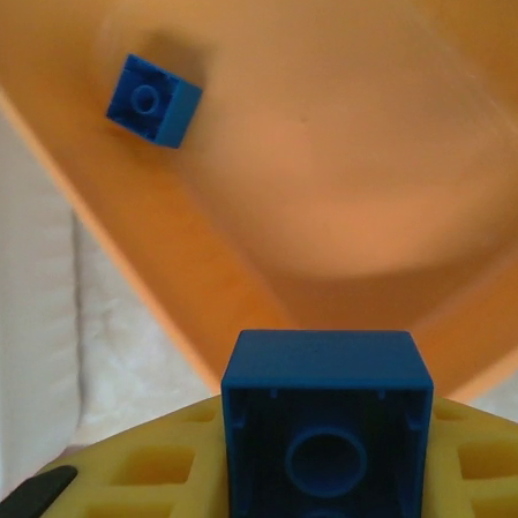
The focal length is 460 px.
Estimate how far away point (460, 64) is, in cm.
19.2
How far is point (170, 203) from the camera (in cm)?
21.1
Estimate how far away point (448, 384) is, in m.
0.149
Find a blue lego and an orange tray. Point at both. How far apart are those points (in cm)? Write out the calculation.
Blue lego: at (327, 408), depth ≈ 7.1 cm
Orange tray: at (419, 151), depth ≈ 20.0 cm
Difference in the image plane ≈ 8.1 cm
Depth difference = 20.0 − 7.1 = 12.9 cm
Total distance = √(difference in the image plane² + depth difference²) = √(8.1² + 12.9²) = 15.2 cm
